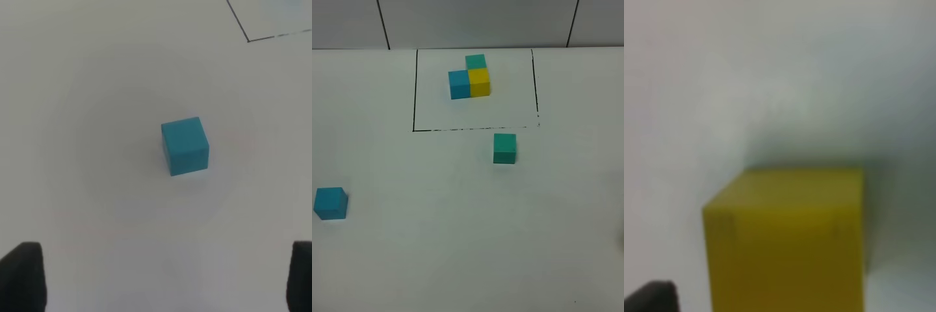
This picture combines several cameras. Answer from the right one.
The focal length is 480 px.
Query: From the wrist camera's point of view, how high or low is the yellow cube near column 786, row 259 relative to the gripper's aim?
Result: It's 0.3 inches up.
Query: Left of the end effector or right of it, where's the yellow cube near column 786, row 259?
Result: That's left.
